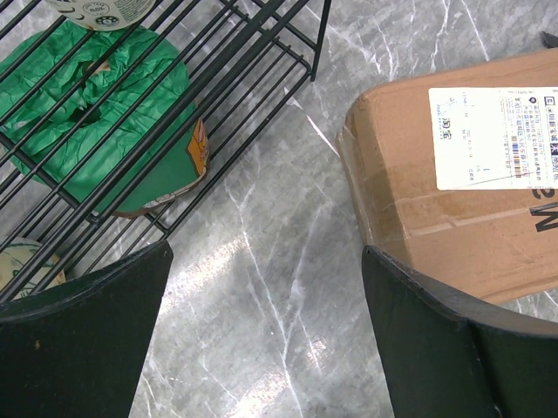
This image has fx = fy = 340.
For the Chobani cup near (x=107, y=15) to get to the white printed label near (x=494, y=134), it must be dragged across the image to the right.
From the camera's view, relative to the green packet near (x=183, y=167), the white printed label near (x=494, y=134) is on the right.
Considering only the image's vertical axis, the way the green packet near (x=183, y=167) lies from the Chobani cup near (x=107, y=15) is down.
